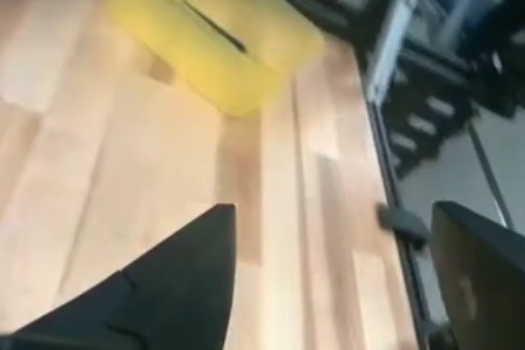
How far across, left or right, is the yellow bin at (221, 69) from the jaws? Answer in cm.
7.4 centimeters to the left
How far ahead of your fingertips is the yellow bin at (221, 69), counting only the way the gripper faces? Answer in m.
Roughly 0.355 meters
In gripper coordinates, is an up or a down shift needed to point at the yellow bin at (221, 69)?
Down
